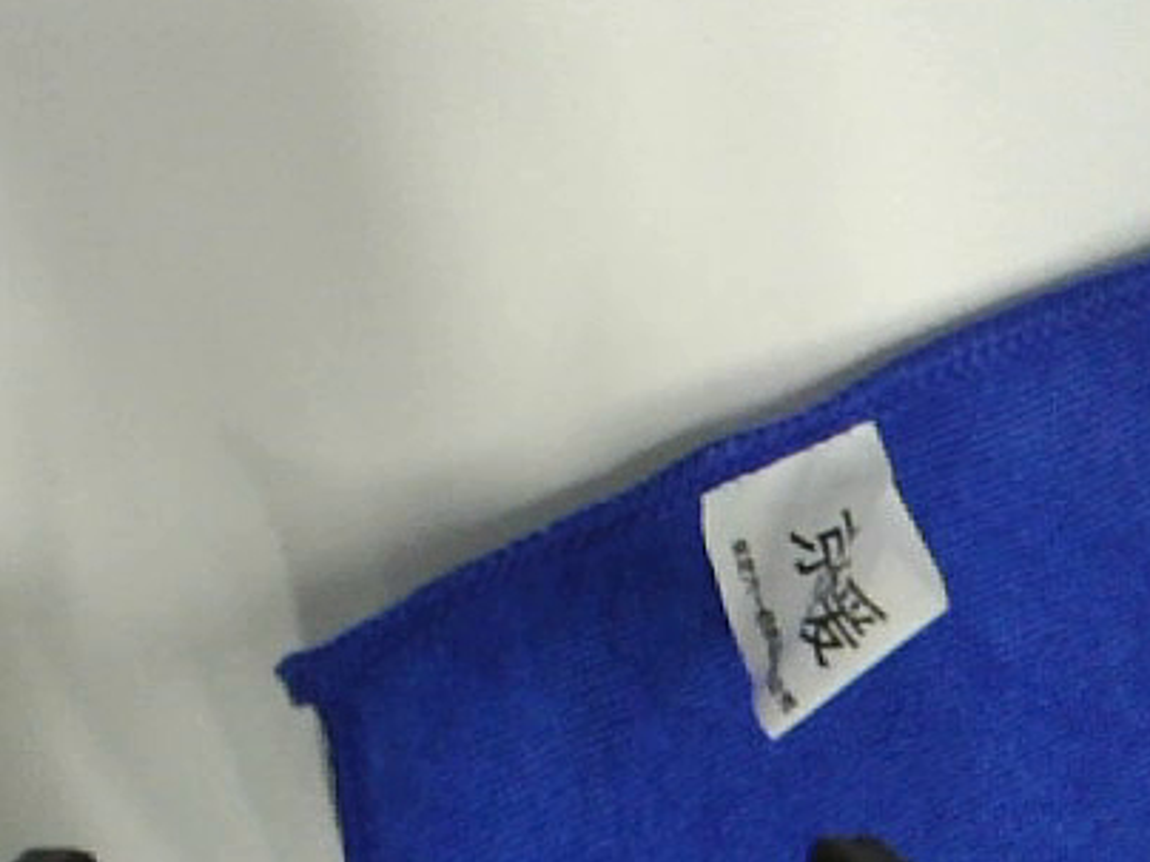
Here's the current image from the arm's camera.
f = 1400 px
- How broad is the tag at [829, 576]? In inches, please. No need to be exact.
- 1 inch, roughly.
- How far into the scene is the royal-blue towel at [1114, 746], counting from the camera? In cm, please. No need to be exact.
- Around 19 centimetres.
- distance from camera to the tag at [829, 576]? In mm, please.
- Maybe 175 millimetres.
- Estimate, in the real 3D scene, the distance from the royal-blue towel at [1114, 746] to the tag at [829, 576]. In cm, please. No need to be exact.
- I get 5 centimetres.
